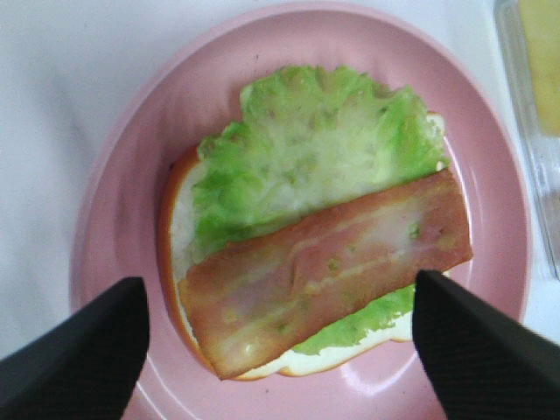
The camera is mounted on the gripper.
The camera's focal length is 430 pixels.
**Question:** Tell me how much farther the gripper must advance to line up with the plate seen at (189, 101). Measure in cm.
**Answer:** About 6.3 cm

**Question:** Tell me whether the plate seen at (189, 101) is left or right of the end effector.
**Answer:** Left

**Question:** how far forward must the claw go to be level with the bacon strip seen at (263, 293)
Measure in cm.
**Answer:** About 3.2 cm

